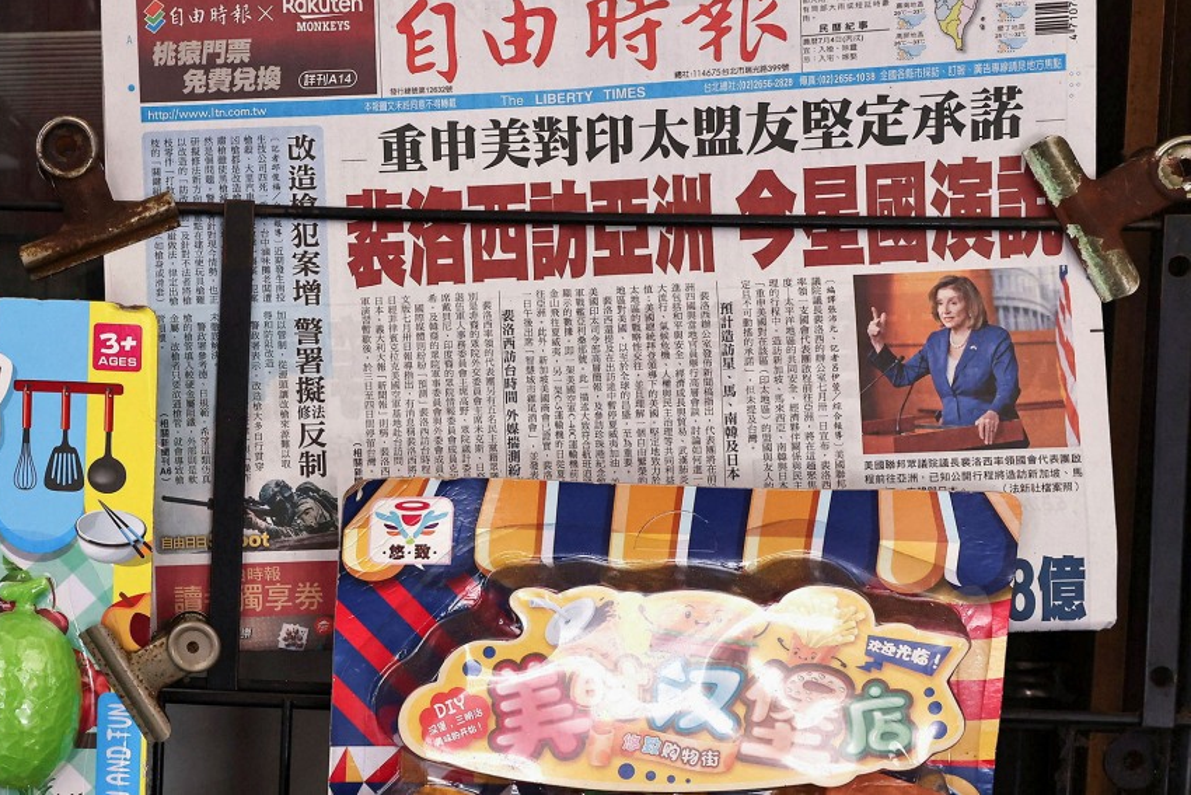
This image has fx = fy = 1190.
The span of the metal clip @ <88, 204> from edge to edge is 0.06 metres.
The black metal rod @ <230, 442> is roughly 0.01 metres across.
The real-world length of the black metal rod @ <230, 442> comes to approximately 0.17 metres.
